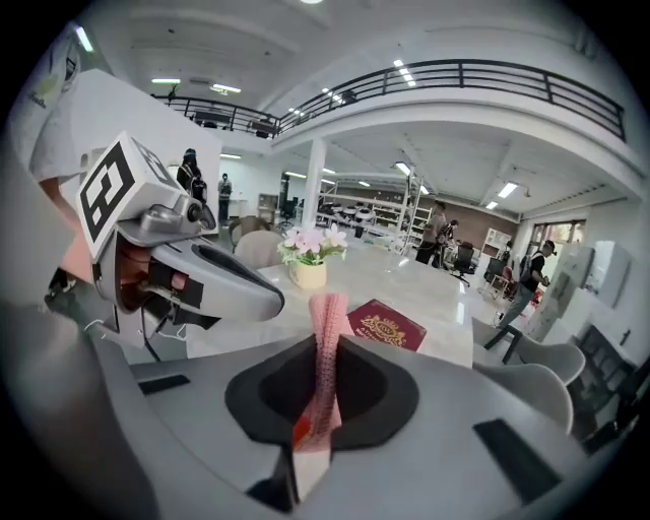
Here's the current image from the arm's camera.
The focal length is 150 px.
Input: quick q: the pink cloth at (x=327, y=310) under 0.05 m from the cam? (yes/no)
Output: No.
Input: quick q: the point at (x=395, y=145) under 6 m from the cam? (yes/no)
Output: Yes.
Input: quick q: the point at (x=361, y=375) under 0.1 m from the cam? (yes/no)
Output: Yes.
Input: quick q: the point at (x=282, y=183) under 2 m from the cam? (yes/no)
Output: No.
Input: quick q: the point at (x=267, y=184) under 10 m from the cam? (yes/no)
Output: Yes.
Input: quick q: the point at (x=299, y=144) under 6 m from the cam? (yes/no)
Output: Yes.
